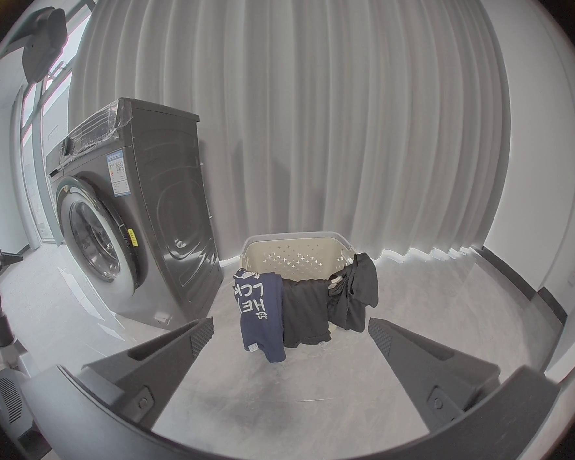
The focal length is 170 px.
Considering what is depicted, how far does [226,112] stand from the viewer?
748mm

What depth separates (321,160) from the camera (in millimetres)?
826

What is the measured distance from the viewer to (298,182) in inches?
33.70

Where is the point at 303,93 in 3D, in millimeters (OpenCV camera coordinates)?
(76, -636, 666)

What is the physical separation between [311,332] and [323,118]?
907 mm

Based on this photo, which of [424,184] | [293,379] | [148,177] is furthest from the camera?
[424,184]

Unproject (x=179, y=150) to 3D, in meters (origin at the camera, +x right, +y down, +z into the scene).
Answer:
(-0.374, -0.280, 0.498)

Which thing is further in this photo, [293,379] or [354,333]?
[354,333]

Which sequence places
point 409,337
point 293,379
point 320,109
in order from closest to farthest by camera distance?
point 409,337 < point 293,379 < point 320,109

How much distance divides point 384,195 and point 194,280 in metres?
1.065

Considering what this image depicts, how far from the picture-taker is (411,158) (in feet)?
2.721

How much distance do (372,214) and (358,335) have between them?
26.80 inches

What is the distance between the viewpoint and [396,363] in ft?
0.223

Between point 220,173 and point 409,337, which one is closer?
point 409,337

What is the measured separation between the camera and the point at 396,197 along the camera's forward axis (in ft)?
2.848

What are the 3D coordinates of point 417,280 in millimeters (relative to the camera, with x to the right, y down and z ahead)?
(814, 309, 878)

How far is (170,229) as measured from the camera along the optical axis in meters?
0.480

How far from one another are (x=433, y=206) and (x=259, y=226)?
1172mm

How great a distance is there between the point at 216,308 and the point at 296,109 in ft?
3.314

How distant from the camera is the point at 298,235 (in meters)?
0.682

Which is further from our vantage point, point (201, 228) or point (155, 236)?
point (201, 228)

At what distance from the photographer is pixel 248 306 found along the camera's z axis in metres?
0.437

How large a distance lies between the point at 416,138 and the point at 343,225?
2.301 feet
